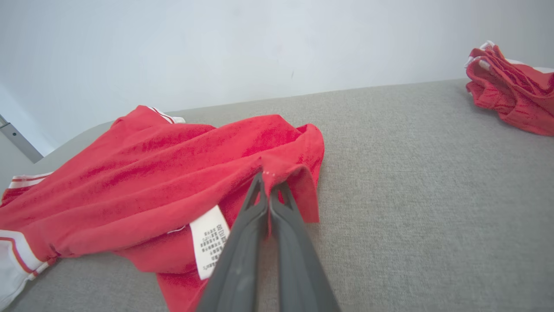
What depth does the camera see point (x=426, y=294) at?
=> 12.5 cm
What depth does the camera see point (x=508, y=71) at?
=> 22.6 cm
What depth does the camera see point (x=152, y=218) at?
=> 15.8 cm
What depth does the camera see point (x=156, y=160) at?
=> 23.2 cm
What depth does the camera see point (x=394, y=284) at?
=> 13.2 cm
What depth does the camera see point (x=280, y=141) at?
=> 22.5 cm
